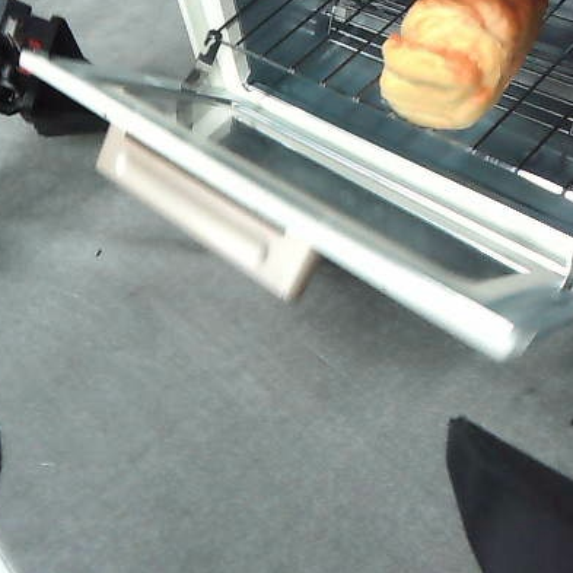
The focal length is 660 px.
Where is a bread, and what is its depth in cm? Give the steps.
Location: (458, 40)
Edge pixels: (414, 2), (517, 71)
Size in pixels = sqrt((517 - 414)^2 + (71 - 2)^2) = 124 px
Actual size ≈ 5.9 cm
Distance = focal length * actual size / size in pixels = 660 * 5.9 / 124 = 31.4 cm
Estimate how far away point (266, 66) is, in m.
0.449
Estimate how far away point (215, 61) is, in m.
0.463
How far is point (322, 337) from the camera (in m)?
0.389
